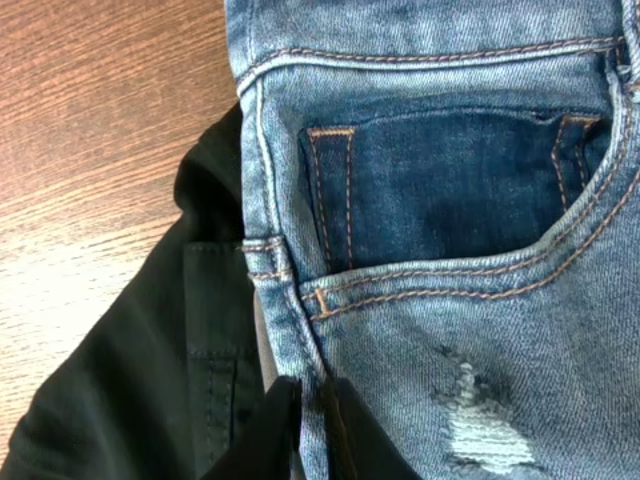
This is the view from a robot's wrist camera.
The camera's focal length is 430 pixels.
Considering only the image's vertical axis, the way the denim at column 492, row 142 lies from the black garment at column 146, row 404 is up.
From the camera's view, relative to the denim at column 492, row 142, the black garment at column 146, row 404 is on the left.
